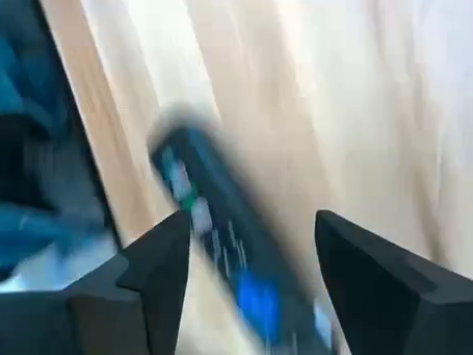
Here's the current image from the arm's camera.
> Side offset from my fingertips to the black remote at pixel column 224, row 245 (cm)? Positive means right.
-1.3
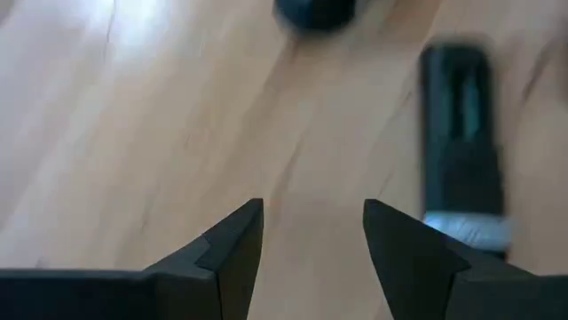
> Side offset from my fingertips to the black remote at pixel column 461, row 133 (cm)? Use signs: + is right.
9.0
